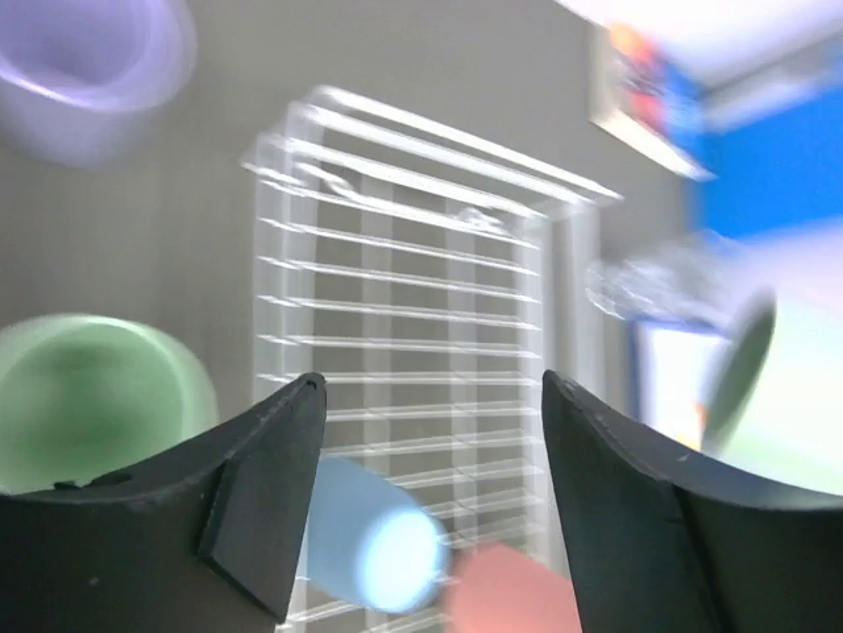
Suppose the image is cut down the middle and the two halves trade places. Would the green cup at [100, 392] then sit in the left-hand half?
no

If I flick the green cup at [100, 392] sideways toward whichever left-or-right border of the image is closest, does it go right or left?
left

